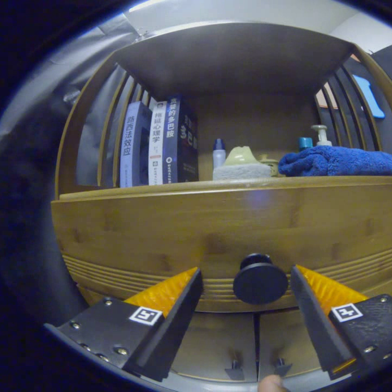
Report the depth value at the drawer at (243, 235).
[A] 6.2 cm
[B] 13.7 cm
[B] 13.7 cm

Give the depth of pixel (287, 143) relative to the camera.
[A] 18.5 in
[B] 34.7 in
[A] 18.5 in

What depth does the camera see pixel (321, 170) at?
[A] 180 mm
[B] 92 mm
[A] 180 mm

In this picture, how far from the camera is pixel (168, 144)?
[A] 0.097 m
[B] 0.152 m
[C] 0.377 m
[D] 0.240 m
[C] 0.377 m

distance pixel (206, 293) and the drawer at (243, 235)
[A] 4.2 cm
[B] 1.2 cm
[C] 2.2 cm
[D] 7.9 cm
[D] 7.9 cm

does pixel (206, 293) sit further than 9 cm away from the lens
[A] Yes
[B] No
[A] Yes

